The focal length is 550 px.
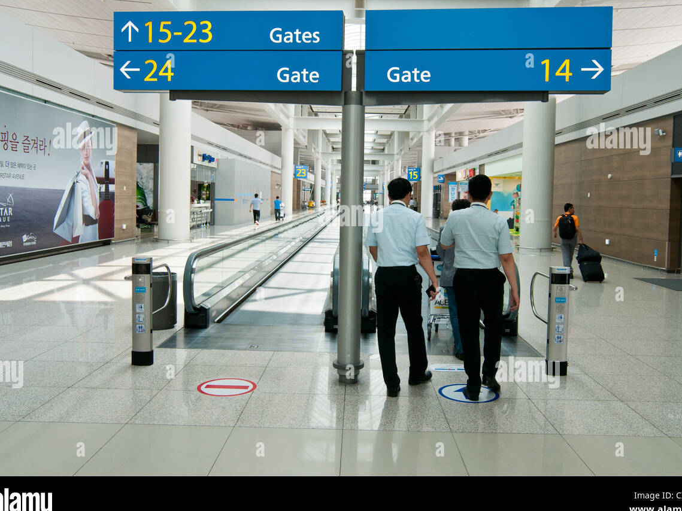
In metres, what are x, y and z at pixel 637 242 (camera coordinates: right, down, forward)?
(7.96, -0.36, 14.64)

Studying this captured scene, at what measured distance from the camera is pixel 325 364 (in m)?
5.67

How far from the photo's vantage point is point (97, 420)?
4.10 m

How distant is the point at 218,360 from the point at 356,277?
1.75m

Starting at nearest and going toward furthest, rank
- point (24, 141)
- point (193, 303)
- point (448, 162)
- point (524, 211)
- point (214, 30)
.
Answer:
point (214, 30) < point (193, 303) < point (24, 141) < point (524, 211) < point (448, 162)

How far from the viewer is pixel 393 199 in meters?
4.93

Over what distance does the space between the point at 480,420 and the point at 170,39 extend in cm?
428

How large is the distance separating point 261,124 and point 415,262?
166ft

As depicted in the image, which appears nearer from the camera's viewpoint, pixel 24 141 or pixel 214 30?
pixel 214 30

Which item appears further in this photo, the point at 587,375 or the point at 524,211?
the point at 524,211

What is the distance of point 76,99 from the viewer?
15.4 meters

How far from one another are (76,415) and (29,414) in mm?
361

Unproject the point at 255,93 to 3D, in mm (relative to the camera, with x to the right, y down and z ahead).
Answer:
(-816, -1553, 5245)

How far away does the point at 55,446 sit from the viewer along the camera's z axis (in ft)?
12.0

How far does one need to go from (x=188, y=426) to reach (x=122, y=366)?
1.80 metres

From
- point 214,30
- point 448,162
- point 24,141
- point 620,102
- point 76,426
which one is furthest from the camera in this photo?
point 448,162

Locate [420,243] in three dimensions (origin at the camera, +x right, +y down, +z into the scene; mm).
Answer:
(666, -104, 4620)

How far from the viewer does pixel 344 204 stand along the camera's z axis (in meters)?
5.11

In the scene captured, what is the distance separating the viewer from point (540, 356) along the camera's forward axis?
6073 mm

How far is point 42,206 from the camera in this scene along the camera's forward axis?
13797mm

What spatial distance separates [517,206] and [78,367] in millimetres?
25103

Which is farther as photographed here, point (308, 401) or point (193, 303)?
point (193, 303)

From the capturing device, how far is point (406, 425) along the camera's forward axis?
160 inches
